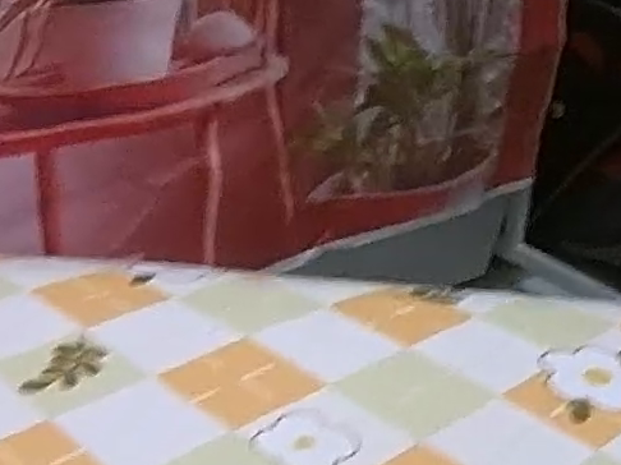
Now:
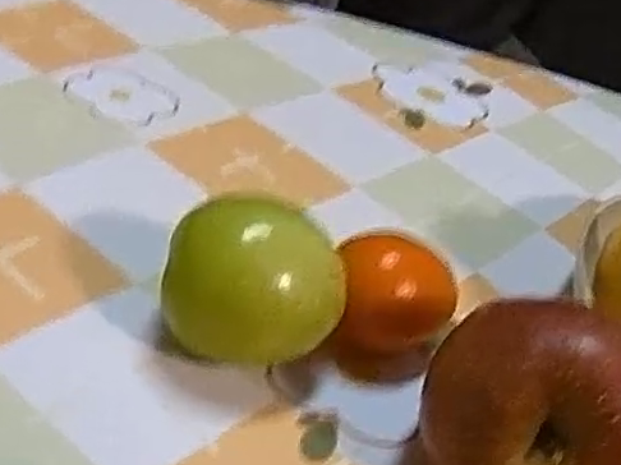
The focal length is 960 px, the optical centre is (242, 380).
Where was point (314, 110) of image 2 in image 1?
[486, 424]
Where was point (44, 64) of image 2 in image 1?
[232, 419]
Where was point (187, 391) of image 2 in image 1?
out of view
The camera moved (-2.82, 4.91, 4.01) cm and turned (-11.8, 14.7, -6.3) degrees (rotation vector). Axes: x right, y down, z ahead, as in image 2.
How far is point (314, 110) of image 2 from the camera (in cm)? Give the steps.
Match in image 1: (486, 424)
Lens distortion: too large to triangulate
Depth by eye: about 38.3 cm
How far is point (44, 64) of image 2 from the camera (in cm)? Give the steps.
Match in image 1: (232, 419)
Lens distortion: too large to triangulate
Depth by eye: about 35.2 cm
